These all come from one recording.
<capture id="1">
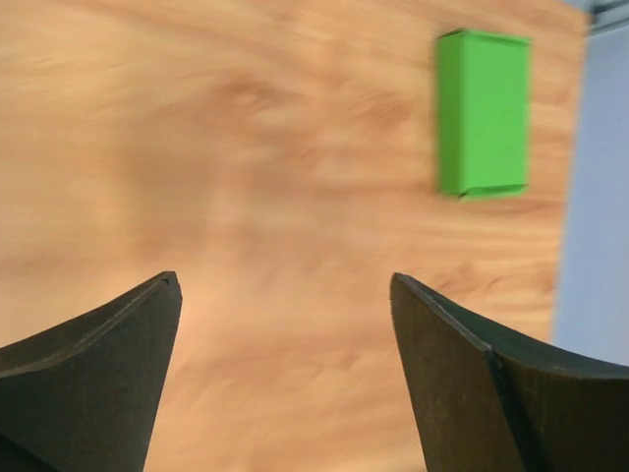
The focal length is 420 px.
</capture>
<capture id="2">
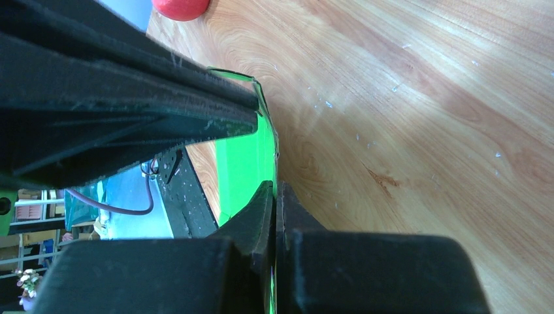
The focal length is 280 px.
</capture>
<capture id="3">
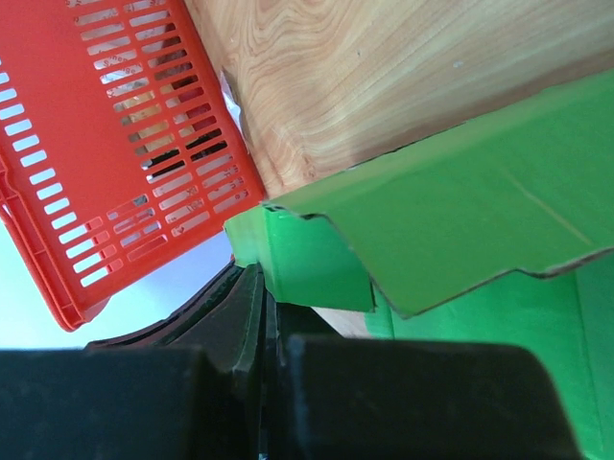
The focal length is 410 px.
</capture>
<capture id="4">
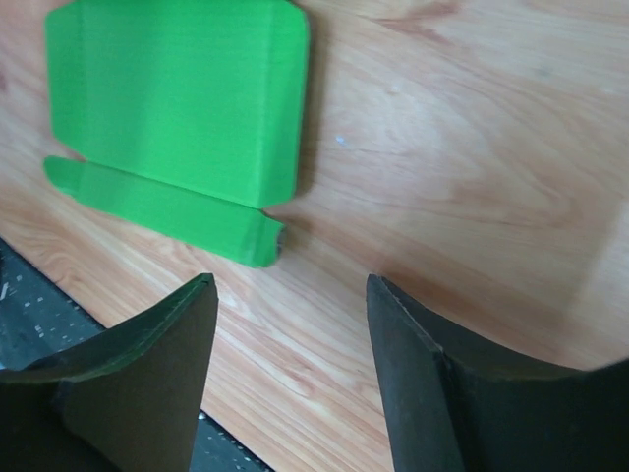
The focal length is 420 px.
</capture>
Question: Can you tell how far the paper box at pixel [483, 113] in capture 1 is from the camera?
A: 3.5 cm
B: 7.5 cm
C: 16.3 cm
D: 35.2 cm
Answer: D: 35.2 cm

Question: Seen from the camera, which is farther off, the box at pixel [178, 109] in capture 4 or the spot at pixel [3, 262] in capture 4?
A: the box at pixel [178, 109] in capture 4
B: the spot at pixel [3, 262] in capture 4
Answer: B: the spot at pixel [3, 262] in capture 4

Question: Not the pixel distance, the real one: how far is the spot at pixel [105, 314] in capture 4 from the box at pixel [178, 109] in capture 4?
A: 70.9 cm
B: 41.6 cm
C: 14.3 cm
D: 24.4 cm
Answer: C: 14.3 cm

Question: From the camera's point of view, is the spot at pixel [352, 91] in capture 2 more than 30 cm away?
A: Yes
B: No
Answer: B: No

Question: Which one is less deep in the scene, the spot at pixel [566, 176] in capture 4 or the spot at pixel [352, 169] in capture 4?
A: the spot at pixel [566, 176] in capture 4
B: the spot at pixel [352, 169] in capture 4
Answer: A: the spot at pixel [566, 176] in capture 4

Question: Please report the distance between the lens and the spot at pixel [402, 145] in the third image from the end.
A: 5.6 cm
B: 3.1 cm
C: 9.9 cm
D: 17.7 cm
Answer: D: 17.7 cm

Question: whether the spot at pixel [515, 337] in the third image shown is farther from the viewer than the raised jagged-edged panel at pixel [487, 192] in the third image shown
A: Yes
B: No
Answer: A: Yes

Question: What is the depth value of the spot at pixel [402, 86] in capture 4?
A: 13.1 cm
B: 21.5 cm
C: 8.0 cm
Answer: A: 13.1 cm

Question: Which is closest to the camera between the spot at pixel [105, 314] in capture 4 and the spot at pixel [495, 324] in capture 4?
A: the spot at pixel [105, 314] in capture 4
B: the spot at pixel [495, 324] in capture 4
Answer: B: the spot at pixel [495, 324] in capture 4

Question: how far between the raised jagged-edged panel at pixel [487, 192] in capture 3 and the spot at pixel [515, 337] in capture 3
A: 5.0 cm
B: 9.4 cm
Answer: B: 9.4 cm

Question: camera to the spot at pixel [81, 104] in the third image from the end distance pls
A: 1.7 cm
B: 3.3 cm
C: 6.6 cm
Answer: C: 6.6 cm

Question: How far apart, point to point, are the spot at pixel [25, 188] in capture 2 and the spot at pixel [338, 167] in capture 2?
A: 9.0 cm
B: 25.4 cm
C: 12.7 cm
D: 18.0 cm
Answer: D: 18.0 cm

